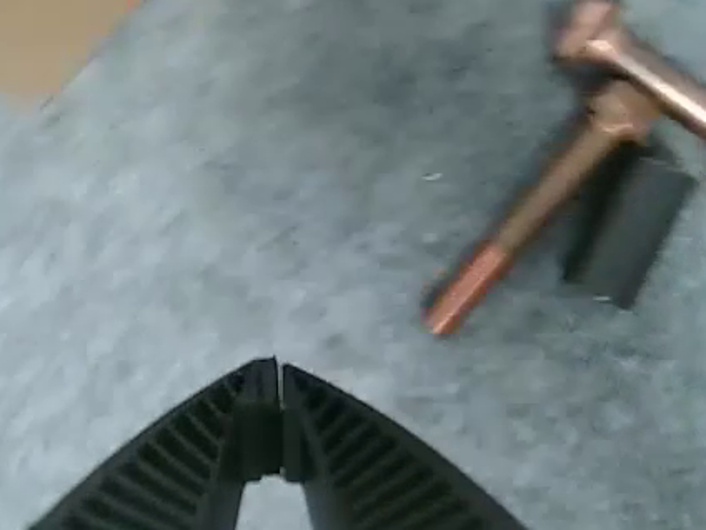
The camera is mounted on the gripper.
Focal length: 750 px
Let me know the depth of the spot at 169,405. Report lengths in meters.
0.209
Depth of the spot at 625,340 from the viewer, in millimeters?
192
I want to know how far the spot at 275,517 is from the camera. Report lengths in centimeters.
20.7
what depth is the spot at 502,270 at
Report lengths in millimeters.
189
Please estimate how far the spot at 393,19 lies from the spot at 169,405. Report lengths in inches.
4.8
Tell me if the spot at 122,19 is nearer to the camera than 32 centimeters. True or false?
True.
